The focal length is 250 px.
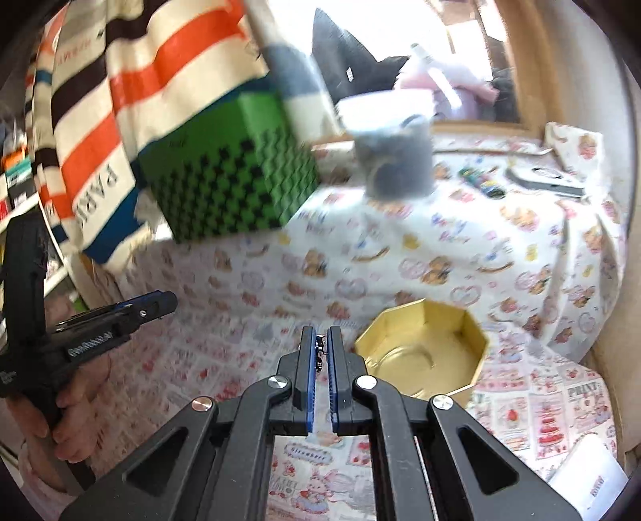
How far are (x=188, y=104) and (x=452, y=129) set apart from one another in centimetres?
38.6

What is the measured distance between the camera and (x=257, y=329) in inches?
12.84

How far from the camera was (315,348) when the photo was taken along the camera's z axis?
10.4 centimetres

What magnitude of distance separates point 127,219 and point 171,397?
29.5 centimetres

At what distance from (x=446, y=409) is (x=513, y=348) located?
0.757 ft

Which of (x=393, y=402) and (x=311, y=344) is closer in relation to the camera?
(x=393, y=402)

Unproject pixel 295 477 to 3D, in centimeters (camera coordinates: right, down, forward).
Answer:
(-2.1, 17.6, 15.2)

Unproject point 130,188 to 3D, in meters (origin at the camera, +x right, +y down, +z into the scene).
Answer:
(-0.315, -0.134, 0.298)

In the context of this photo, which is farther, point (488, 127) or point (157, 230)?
point (157, 230)

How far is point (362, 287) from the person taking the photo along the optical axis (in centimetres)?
27.2

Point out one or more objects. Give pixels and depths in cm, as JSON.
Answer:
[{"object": "printed cloth", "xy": [281, 280], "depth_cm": 30.5}, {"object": "green checked box", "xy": [228, 172], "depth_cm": 20.6}, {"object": "tin", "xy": [421, 344], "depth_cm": 24.1}]

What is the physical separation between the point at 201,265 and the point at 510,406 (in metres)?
0.420

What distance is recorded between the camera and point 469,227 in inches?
7.39

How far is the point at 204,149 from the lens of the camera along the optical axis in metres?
0.195

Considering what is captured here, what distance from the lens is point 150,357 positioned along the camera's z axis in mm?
313

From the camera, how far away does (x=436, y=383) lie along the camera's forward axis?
7.70 inches

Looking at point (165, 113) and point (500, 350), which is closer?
point (500, 350)

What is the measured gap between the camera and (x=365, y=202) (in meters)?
0.228
